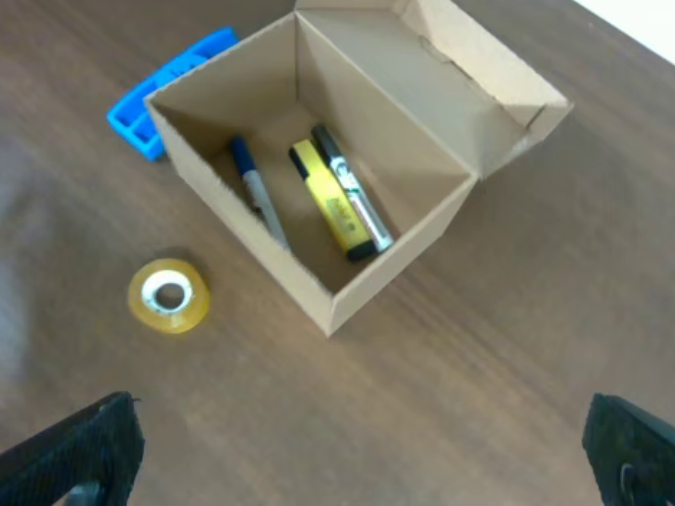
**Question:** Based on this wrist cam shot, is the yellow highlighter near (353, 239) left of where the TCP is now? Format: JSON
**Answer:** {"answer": true}

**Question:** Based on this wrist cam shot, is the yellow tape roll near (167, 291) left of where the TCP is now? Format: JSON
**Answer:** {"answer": true}

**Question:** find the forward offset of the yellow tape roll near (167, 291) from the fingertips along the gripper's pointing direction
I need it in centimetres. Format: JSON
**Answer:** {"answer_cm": 24.8}

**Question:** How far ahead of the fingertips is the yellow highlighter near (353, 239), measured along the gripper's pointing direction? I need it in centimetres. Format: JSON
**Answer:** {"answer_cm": 28.4}

